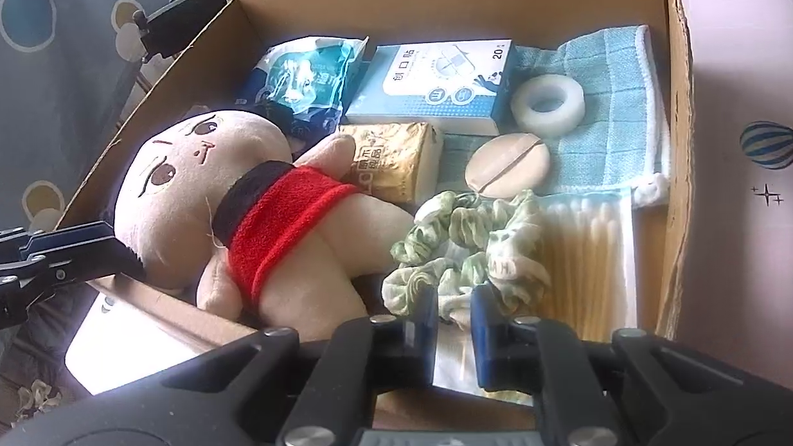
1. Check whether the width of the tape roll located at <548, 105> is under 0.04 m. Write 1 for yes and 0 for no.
0
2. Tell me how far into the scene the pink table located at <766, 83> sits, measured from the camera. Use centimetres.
Its depth is about 31.1 cm.
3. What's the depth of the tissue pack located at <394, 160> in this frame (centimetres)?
31.9 cm.
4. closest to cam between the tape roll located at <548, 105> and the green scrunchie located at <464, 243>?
The green scrunchie is closest.
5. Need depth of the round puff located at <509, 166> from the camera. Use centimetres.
The depth is 32.1 cm.
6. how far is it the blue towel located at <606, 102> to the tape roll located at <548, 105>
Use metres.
Around 0.044 m, point to point.
